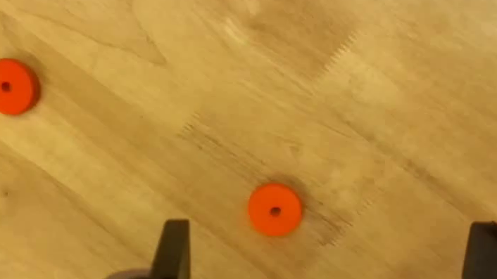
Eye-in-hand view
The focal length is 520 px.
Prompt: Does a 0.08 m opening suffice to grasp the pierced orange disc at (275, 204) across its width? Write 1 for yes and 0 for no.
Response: 1

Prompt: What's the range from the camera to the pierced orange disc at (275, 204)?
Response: 0.349 m.

